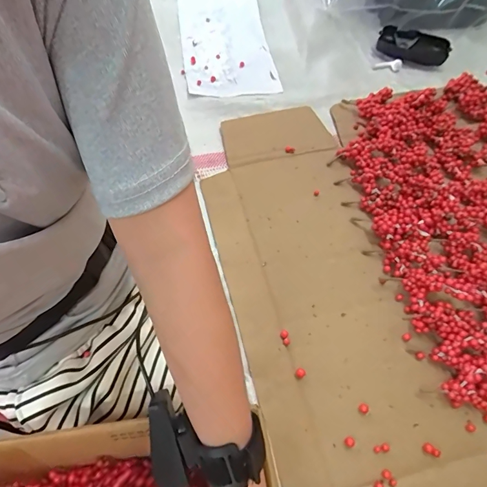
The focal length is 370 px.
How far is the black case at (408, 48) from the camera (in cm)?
61.2
